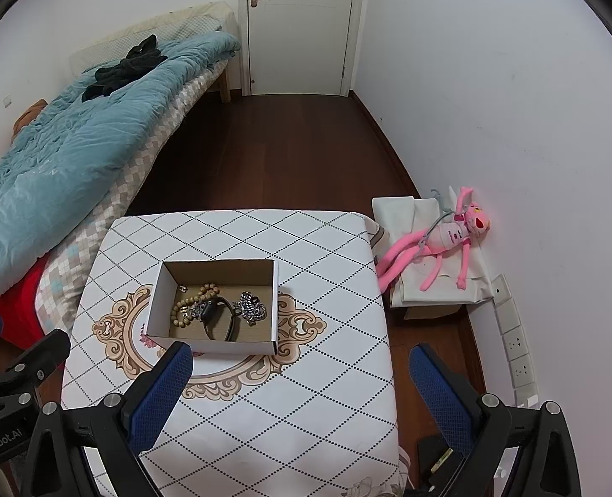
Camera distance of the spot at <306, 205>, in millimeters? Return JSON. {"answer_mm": 1170}
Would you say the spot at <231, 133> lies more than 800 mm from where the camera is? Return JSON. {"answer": true}
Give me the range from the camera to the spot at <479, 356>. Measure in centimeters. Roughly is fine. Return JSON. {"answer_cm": 69}
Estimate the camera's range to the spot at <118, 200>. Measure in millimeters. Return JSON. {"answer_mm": 537}
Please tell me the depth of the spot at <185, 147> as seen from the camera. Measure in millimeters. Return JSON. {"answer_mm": 1432}
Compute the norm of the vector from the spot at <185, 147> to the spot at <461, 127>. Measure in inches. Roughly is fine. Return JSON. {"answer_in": 59}
